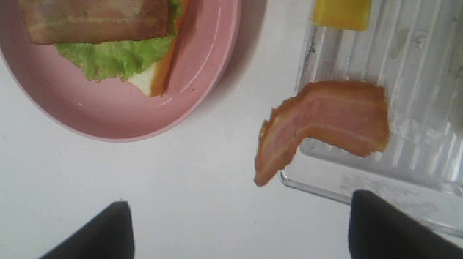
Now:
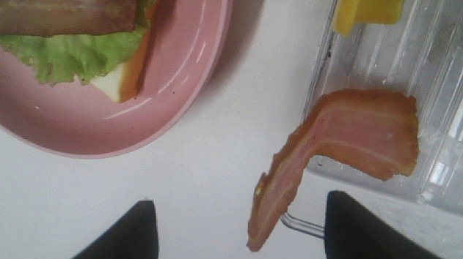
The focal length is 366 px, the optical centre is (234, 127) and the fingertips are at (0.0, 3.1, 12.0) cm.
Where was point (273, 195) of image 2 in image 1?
[273, 145]
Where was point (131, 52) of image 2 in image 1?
[162, 54]
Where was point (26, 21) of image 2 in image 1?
[81, 32]
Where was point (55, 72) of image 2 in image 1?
[101, 71]
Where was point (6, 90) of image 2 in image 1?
[56, 90]
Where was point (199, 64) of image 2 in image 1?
[214, 65]
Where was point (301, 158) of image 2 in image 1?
[295, 129]
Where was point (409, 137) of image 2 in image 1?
[381, 120]
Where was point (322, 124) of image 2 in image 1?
[311, 107]
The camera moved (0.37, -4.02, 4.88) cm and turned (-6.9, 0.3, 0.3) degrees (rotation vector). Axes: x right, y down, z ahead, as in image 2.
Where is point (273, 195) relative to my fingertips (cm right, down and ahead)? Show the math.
Match in image 1: (273, 145)
Lens distortion: small
Without the rotation = (273, 145) rotated by (6.9, -0.3, -0.3) degrees = (271, 101)
Shift in y = 101 - 195 = -94 px
Pixels from centre = 101 - 127 = -26 px
Depth = (focal length * move down - pixels from centre * move ahead) / shift = (366 * (-4.02) - (-26) * 4.88) / (-94) = (-1471.32 - (-126.88)) / (-94) = -1344.44 / (-94) = 14.3 cm
Right of the camera = (x - centre x) * depth / focal length = (273 - 234) * 14.3 / 366 = 1.5 cm
Down from the camera = (y - centre y) * depth / focal length = (195 - 127) * 14.3 / 366 = 2.7 cm
Offset = (right, down, depth) - fingertips = (1.5, 2.7, 14.3) - (0.0, 3.1, 12.0) = (1.5, -0.4, 2.3) cm
Would closing now pinch that exact spot? no
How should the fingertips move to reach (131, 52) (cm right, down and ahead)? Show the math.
Match in image 1: (162, 54)
Lens distortion: small
Without the rotation = (162, 54) rotated by (6.9, -0.3, -0.3) degrees = (157, 7)
Shift in y = 7 - 52 = -45 px
Pixels from centre = 7 - 127 = -120 px
Depth = (focal length * move down - pixels from centre * move ahead) / shift = (366 * (-4.02) - (-120) * 4.88) / (-45) = (-1471.32 - (-585.6)) / (-45) = -885.72 / (-45) = 19.7 cm
Right of the camera = (x - centre x) * depth / focal length = (131 - 234) * 19.7 / 366 = -5.5 cm
Down from the camera = (y - centre y) * depth / focal length = (52 - 127) * 19.7 / 366 = -4.0 cm
Offset = (right, down, depth) - fingertips = (-5.5, -4.0, 19.7) - (0.0, 3.1, 12.0) = (-5.5, -7.1, 7.7) cm
Would closing now pinch that exact spot? no
